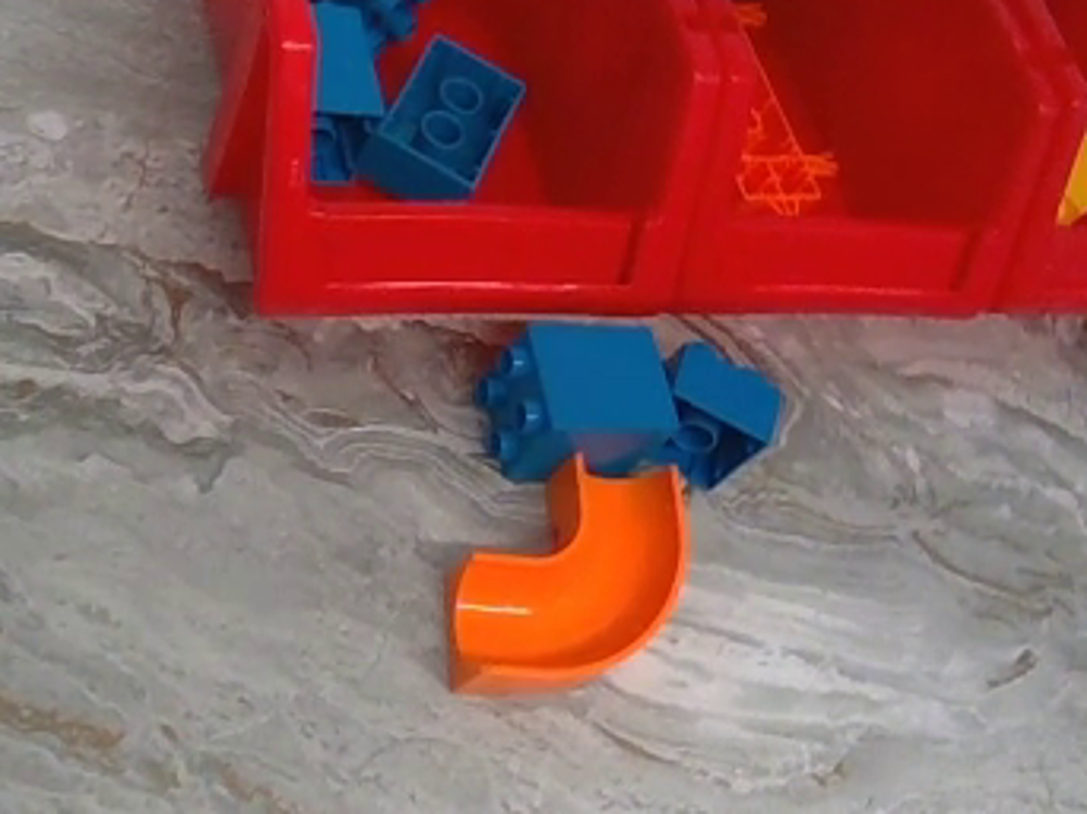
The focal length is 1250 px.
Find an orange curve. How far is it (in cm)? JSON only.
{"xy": [578, 600], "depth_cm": 31.9}
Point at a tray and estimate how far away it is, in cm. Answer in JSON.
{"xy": [445, 258], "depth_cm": 31.8}
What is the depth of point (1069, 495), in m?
0.412
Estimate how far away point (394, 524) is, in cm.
32.6
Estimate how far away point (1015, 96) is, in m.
0.367
